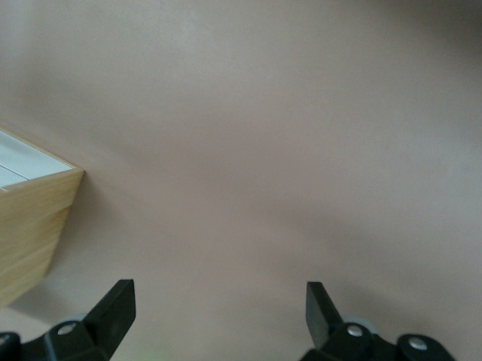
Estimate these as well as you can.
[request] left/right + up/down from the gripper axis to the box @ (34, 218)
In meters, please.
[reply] Left: 0.31 m / down: 0.03 m.
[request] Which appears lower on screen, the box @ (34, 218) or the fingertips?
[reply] The fingertips.
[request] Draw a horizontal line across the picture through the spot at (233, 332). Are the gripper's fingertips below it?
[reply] No.
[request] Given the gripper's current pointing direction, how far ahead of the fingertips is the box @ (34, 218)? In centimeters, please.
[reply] Around 29 cm.
